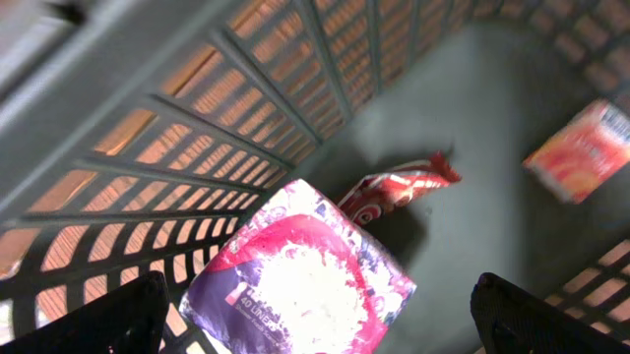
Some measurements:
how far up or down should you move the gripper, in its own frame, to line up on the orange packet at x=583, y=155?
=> Down by 2.6 cm
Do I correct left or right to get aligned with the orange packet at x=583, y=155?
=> Right
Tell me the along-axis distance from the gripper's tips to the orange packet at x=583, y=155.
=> 17.1 cm
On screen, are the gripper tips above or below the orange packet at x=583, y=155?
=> Below
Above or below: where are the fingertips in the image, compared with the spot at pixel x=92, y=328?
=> Above
